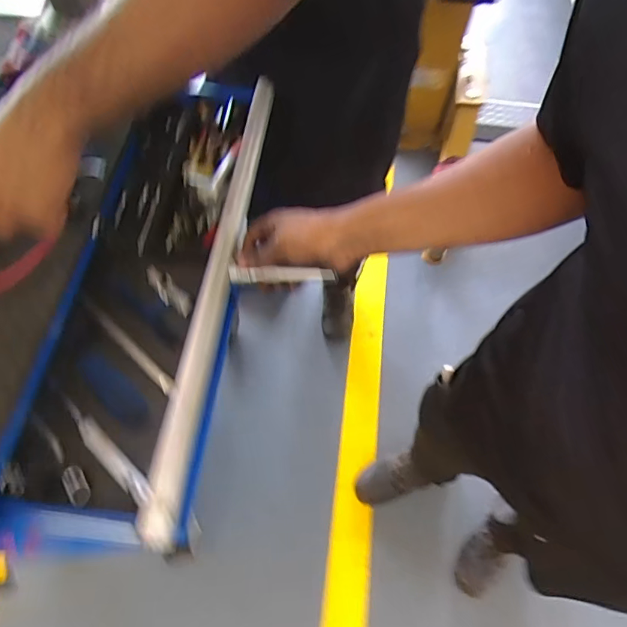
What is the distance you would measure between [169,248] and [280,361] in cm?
86.6

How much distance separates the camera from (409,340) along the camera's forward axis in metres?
1.51

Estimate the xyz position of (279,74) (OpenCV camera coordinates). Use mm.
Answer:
(-45, -313, 568)

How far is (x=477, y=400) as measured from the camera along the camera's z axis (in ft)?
1.75

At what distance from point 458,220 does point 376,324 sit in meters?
1.04

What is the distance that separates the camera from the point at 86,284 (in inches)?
19.83

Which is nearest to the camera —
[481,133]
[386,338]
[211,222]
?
[211,222]

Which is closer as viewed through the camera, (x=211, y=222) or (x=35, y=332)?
(x=35, y=332)

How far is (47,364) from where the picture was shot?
45.8cm

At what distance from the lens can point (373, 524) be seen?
1167mm

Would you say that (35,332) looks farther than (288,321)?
No

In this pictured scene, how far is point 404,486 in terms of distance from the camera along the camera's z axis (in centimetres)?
118.6

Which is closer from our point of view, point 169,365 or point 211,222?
point 169,365

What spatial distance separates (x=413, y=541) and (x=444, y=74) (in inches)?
59.21

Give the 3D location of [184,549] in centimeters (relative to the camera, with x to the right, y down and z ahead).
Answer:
(-32.0, 58.5, 107.6)

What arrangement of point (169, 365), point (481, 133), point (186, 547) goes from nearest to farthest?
1. point (169, 365)
2. point (186, 547)
3. point (481, 133)

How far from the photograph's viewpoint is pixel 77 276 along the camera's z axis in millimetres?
469

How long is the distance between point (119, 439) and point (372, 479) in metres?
0.91

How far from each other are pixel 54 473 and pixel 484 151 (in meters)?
0.53

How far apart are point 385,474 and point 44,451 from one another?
37.61 inches

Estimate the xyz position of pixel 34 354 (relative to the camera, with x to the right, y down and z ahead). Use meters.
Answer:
(-0.290, 0.043, 0.452)

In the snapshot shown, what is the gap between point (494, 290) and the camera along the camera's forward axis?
1515mm

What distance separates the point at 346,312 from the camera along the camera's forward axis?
4.665ft
